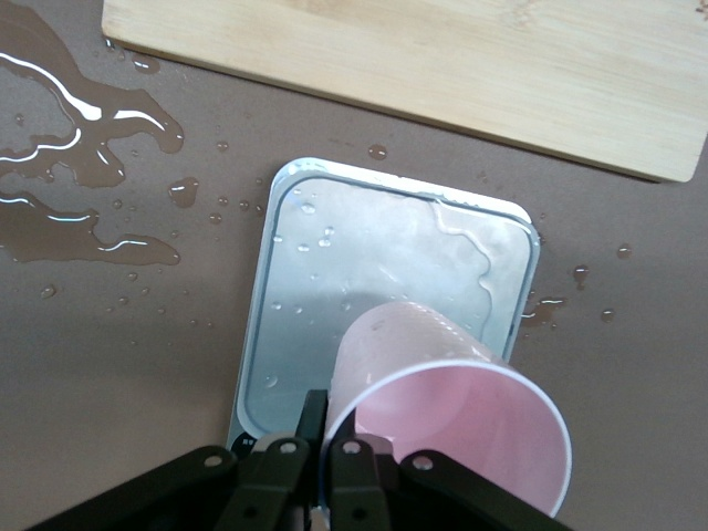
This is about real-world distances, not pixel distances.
1. For the log: distance between the spot at (x=112, y=96) and the spot at (x=274, y=320)? A rough figure will do.
146 mm
2. Compare the spot at (x=81, y=418) with the spot at (x=403, y=389): which one is closer to the camera?
the spot at (x=403, y=389)
3. Find the distance between the small light-pink plastic cup @ (x=453, y=416) and the spot at (x=118, y=27). A rough figure will do.
243 mm
4. Estimate how far from the lens the small light-pink plastic cup @ (x=453, y=416) is. A rough figure will do.
194 mm
5. how far away is the spot at (x=423, y=124) from the spot at (x=81, y=418)
A rough figure will do.
266 mm
6. quick check: the spot at (x=566, y=259) or the spot at (x=112, y=96) closer to cam?
the spot at (x=112, y=96)
